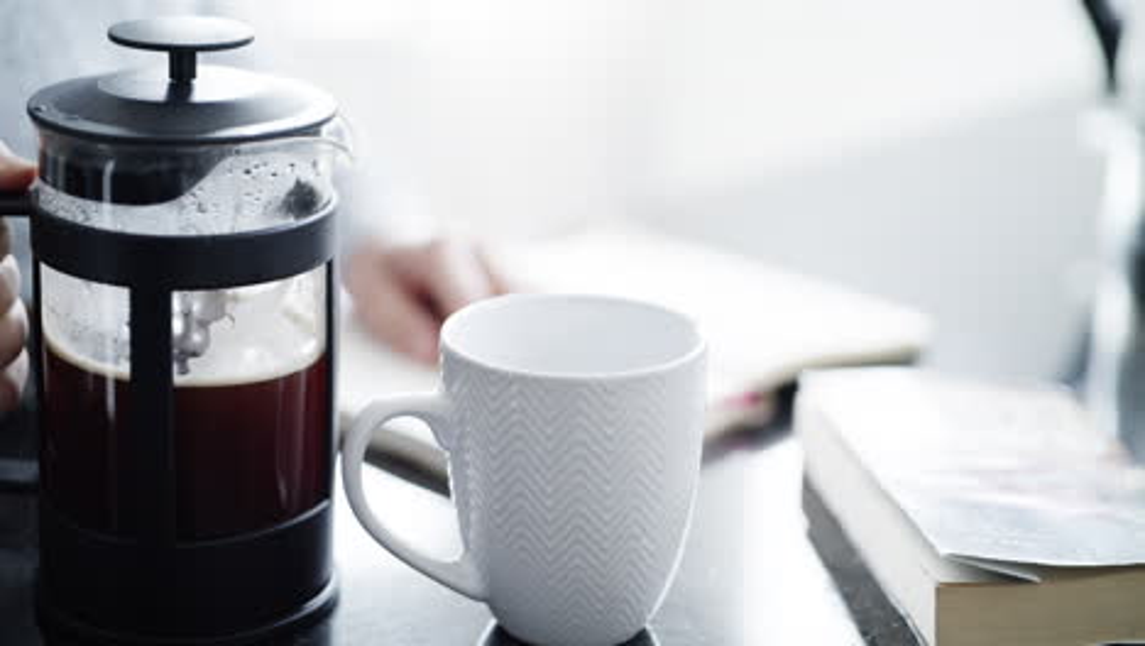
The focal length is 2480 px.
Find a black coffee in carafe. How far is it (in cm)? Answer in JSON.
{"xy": [214, 446], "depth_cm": 85.4}
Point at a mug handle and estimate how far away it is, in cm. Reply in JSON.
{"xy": [368, 517], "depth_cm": 88.5}
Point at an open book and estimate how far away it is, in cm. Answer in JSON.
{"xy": [696, 287], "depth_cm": 126.1}
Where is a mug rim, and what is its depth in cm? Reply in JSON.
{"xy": [571, 375], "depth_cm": 84.4}
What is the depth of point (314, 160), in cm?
87.1
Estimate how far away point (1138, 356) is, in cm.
126.2
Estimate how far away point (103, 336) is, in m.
0.85
